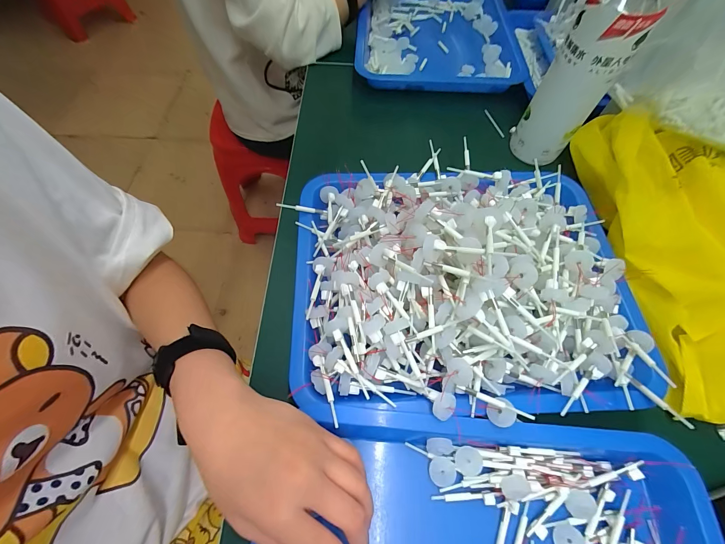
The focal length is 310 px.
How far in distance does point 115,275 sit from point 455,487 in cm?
35.5

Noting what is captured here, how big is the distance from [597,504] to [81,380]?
43.1 centimetres

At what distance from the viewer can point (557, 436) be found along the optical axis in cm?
25.0

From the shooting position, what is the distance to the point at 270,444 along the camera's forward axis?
0.672 feet

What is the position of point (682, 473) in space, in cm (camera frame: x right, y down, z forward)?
(24.4, 15.3, 23.6)

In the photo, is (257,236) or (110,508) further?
(257,236)

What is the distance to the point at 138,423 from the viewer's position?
35.6 centimetres

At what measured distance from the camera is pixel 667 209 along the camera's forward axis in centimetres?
30.2

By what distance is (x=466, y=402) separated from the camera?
0.834ft

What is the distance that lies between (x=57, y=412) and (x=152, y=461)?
151 millimetres

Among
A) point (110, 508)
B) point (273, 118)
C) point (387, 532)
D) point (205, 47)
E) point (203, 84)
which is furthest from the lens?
point (203, 84)

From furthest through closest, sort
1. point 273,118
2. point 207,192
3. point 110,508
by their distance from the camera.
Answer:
1. point 207,192
2. point 273,118
3. point 110,508

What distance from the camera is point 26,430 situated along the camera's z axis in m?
0.225

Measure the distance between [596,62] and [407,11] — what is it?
438mm

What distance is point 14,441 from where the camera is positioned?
0.218 meters

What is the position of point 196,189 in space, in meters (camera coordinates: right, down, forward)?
(-0.770, -0.382, 1.433)

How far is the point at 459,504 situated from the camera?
0.804 feet

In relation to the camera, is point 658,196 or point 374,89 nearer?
point 658,196

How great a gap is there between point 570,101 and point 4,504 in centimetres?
61.6

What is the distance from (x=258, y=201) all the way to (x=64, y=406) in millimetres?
1197

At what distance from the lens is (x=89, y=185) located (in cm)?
27.2

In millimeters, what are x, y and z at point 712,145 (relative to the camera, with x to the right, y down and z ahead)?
(342, -123, 302)

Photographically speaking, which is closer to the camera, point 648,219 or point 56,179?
point 56,179
